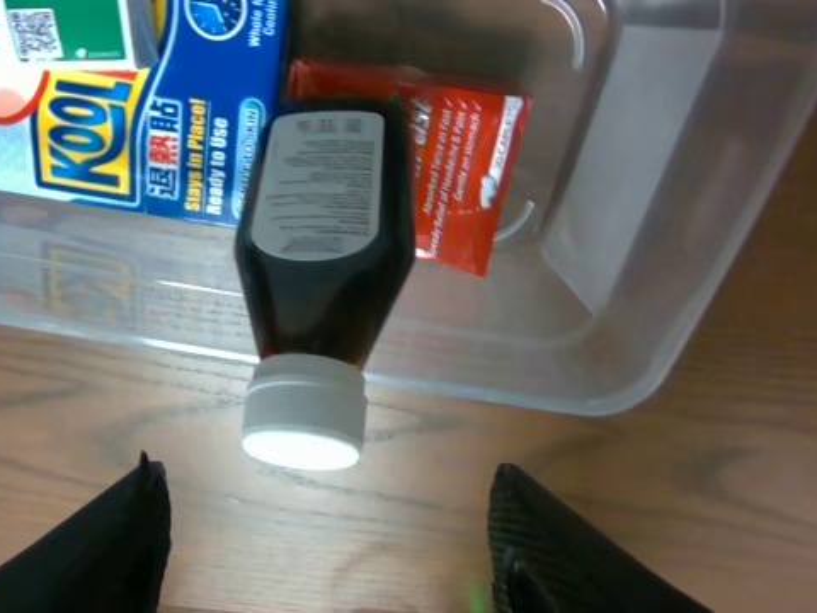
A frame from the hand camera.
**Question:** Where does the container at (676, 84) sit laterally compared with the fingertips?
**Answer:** 105mm to the right

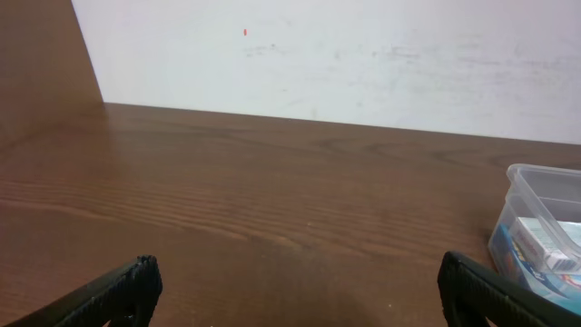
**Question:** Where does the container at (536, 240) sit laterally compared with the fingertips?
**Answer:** 220mm to the right

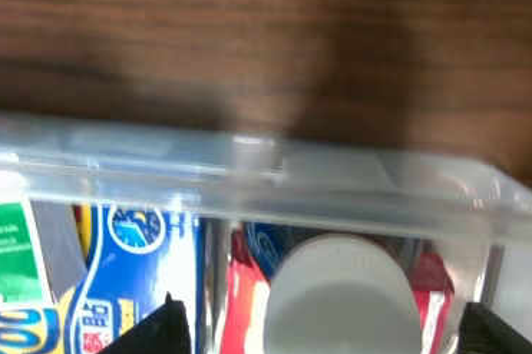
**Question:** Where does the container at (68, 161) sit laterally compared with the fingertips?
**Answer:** 92mm to the left

